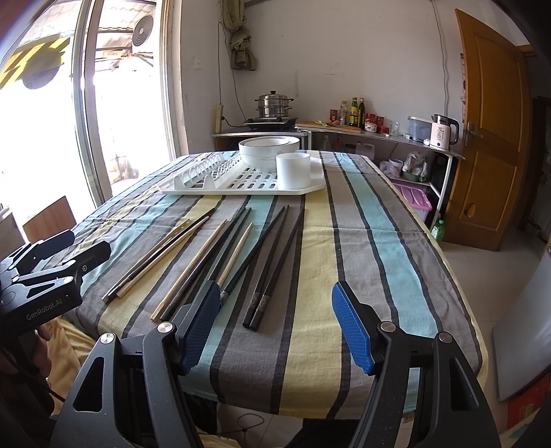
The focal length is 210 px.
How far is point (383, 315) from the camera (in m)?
0.174
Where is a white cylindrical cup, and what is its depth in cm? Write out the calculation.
Pixel: (293, 165)
Edge pixels: (276, 171), (309, 171)
Apparent span = 309 - 276 = 33 px
Real span: about 6.3 cm
Distance = focal length * real span / apparent span = 210 * 6.3 / 33 = 40.1 cm
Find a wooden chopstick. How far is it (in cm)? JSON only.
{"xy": [178, 282], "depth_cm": 21.7}
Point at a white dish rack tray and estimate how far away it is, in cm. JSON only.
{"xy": [243, 179], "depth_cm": 47.9}
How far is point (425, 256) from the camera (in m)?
0.238
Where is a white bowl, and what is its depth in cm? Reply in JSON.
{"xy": [259, 151], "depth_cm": 45.9}
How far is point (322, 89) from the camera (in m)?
1.442
